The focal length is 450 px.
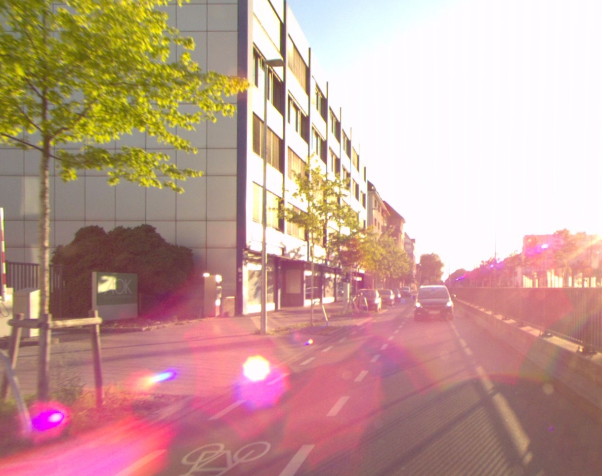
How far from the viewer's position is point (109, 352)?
11.7m

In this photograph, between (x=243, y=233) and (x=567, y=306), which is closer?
(x=567, y=306)

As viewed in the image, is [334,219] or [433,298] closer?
[334,219]

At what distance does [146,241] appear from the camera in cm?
1992

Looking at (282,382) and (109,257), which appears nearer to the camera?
(282,382)

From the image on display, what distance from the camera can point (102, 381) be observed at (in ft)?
27.5

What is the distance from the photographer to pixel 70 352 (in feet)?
38.8

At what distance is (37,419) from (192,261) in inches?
646

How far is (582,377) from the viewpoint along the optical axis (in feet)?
17.7

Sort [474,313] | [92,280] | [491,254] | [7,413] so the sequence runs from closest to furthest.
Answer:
1. [7,413]
2. [92,280]
3. [474,313]
4. [491,254]

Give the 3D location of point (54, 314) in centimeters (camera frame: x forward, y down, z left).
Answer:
(1900, 290, 840)

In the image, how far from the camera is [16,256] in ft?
82.8

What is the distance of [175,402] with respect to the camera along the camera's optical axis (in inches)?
283

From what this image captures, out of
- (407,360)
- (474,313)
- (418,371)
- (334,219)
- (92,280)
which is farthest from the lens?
(474,313)

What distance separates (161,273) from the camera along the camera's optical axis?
19.6m

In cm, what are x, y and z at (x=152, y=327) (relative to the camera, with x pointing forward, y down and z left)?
(1711, 312, 477)

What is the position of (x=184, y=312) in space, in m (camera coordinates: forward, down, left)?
(22.63, 3.51, 4.99)

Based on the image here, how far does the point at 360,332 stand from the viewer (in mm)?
16673

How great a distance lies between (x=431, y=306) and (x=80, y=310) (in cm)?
1317

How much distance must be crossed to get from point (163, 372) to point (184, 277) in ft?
37.2

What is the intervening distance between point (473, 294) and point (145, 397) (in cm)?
2016

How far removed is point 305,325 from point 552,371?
451 inches

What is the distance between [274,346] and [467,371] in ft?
20.3
